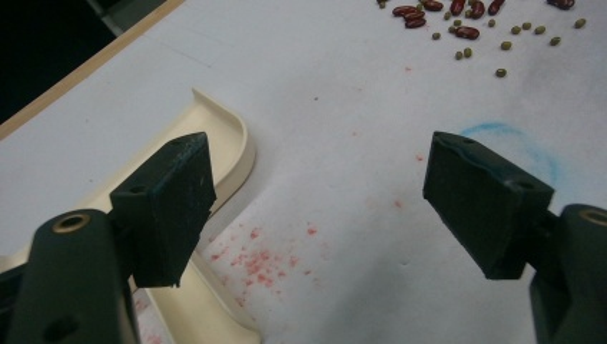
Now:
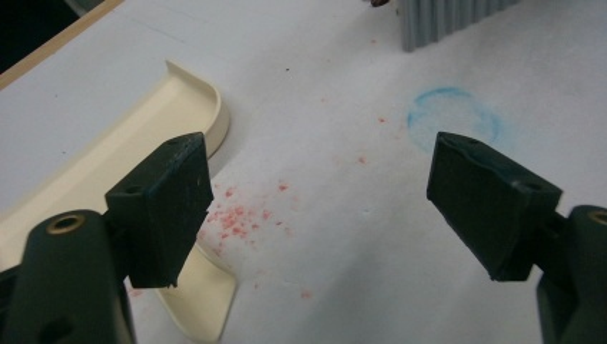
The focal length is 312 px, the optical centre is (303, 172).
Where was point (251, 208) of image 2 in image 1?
[277, 253]
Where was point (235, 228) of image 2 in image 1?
[260, 275]
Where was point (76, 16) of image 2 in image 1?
[113, 37]
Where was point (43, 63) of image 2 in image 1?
[76, 88]
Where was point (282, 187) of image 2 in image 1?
[311, 230]
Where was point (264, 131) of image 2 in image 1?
[291, 166]
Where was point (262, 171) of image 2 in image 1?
[289, 211]
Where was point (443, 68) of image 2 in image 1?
[487, 100]
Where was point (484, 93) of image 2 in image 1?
[537, 131]
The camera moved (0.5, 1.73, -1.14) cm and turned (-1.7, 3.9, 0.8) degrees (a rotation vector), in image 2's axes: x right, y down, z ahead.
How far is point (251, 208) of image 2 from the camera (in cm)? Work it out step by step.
Same point in image 1: (277, 253)
Lens distortion: small
Without the rotation = (277, 253) rotated by (1.7, -3.9, -0.8) degrees = (257, 244)
Shift in y = 244 - 208 = 36 px
Pixels from centre = 244 - 172 = 72 px
Depth = (focal length * move down - pixels from centre * move ahead) / shift = (312 * 1.73 - 72 * (-1.14)) / 36 = (539.76 - (-82.08)) / 36 = 621.84 / 36 = 17.3 cm
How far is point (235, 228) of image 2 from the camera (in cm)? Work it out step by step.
Same point in image 1: (260, 275)
Lens distortion: small
Without the rotation = (260, 275) rotated by (1.7, -3.9, -0.8) degrees = (240, 267)
Shift in y = 267 - 228 = 39 px
Pixels from centre = 267 - 172 = 95 px
Depth = (focal length * move down - pixels from centre * move ahead) / shift = (312 * 1.73 - 95 * (-1.14)) / 39 = (539.76 - (-108.3)) / 39 = 648.06 / 39 = 16.6 cm
